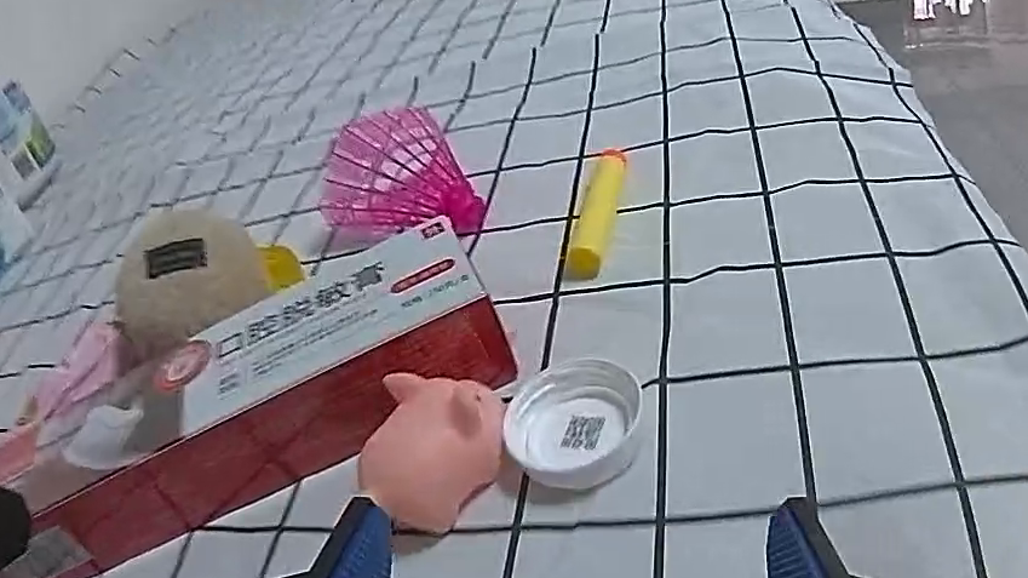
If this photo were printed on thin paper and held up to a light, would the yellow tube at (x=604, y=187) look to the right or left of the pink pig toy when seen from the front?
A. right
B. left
A.
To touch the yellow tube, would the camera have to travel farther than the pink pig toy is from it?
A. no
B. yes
B.
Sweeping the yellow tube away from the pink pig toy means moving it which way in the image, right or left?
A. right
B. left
A.
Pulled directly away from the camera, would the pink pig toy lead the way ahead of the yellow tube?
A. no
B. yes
A.
